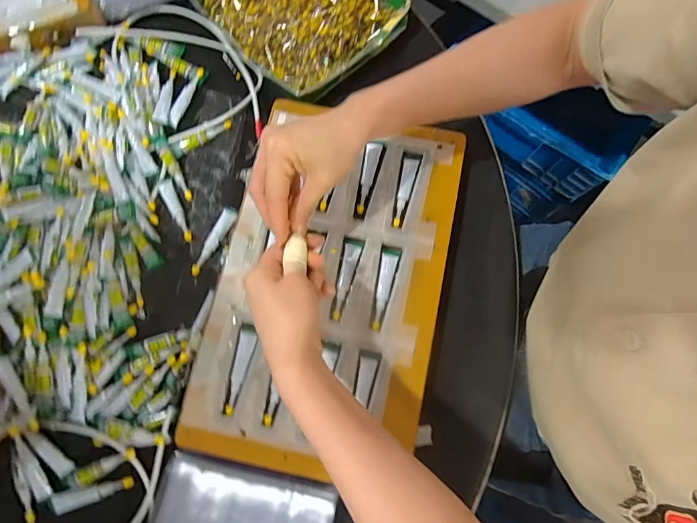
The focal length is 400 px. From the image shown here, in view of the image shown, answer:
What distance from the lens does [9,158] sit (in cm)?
46.3

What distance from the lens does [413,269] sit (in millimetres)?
420

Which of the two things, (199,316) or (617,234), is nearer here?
(617,234)

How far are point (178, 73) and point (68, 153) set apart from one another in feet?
0.541

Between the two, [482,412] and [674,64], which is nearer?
[674,64]

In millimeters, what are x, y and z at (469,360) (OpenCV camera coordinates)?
(130, 105, 428)

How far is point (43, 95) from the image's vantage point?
1.619ft

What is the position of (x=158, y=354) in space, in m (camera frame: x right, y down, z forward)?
(-0.204, 0.099, 0.430)

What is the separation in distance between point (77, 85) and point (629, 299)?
2.005ft

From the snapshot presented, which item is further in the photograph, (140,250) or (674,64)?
(140,250)

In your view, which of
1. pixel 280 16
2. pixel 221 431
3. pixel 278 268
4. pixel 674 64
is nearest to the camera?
pixel 674 64

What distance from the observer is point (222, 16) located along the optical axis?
51.2cm

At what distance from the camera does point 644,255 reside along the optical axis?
22.6cm

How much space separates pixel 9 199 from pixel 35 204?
3.0cm

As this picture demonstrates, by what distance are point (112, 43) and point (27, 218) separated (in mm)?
249

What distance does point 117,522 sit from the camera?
39.2 cm

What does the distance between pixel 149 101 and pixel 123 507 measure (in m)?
0.443

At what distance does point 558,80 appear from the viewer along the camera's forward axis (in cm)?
35.1

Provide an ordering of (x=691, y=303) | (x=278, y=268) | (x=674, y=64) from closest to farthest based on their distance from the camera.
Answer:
1. (x=691, y=303)
2. (x=674, y=64)
3. (x=278, y=268)

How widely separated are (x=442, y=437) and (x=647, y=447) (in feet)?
0.800

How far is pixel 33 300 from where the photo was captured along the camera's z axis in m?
0.420

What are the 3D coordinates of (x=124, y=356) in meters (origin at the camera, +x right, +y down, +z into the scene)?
(-0.238, 0.101, 0.426)

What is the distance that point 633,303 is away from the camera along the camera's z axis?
8.61 inches
